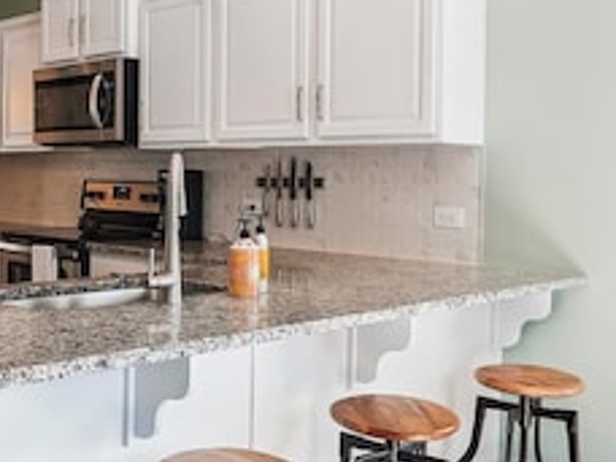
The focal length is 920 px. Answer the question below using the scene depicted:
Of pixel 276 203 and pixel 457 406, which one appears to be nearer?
pixel 457 406

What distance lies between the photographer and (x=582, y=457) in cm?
341

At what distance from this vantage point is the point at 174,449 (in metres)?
2.26

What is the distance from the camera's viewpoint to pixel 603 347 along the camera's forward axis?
3.34 meters

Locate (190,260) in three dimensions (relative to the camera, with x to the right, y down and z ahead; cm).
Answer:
(-48, 12, 365)

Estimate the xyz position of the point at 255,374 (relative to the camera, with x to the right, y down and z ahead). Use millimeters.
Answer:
(-149, 385, 2475)

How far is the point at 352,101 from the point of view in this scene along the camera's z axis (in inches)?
138

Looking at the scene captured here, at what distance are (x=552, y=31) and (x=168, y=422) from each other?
2.02 m

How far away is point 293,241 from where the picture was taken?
13.6ft

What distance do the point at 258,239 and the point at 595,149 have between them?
4.45 ft

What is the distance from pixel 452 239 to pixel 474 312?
0.40 m

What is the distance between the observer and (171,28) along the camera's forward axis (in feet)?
13.6

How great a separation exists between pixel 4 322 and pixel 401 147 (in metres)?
2.17

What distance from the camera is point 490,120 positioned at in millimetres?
3549

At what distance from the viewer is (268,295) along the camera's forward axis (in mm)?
2563

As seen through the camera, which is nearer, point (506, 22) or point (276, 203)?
point (506, 22)

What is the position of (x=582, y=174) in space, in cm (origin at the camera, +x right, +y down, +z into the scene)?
(91, -19, 336)

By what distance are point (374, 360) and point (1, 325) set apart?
1.24 metres

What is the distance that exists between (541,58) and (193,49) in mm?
1466

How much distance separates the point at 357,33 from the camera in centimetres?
349
